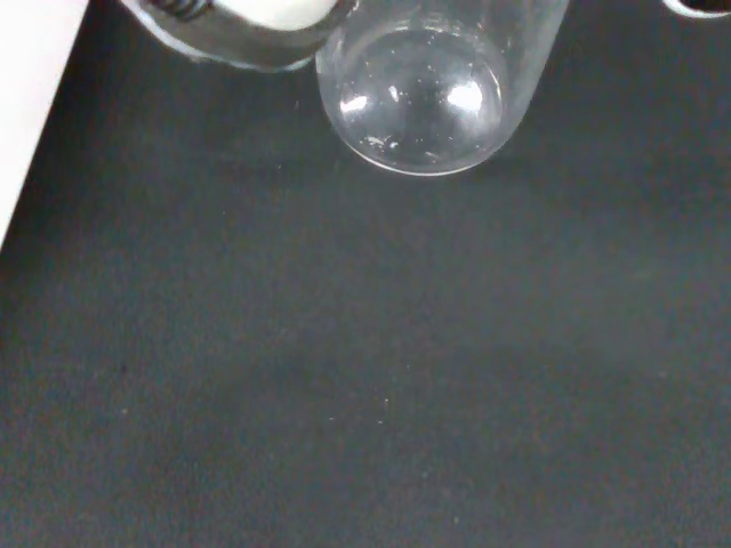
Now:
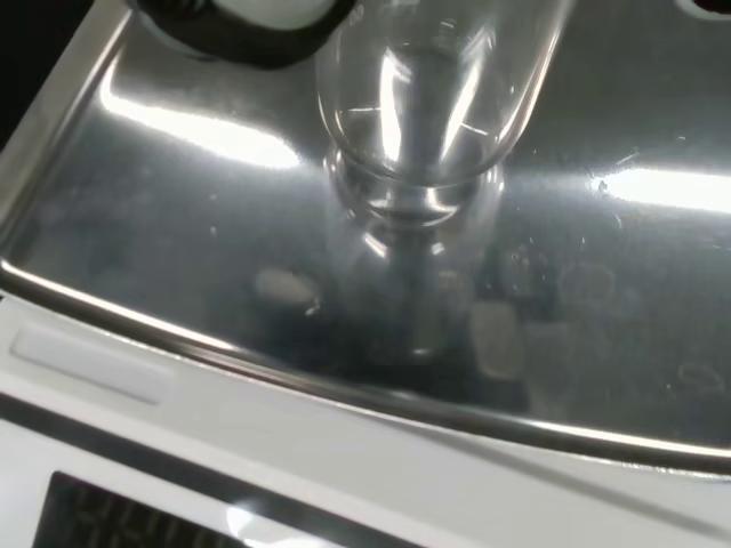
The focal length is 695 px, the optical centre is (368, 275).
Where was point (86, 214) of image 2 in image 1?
out of view
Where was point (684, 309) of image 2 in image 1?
out of view
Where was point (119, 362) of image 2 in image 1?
out of view
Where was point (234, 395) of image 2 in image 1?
out of view
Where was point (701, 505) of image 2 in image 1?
out of view
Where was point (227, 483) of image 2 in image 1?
out of view
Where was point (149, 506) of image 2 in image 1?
out of view
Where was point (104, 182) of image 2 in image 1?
out of view
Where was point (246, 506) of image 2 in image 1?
out of view
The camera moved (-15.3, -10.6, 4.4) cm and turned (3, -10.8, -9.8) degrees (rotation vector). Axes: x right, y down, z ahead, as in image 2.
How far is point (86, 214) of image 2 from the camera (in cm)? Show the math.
Same point in image 1: out of view, so can't triangulate
Depth by eye ≈ 19.0 cm
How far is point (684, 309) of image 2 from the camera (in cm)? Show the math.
Same point in image 1: out of view, so can't triangulate
Depth by eye ≈ 16.1 cm
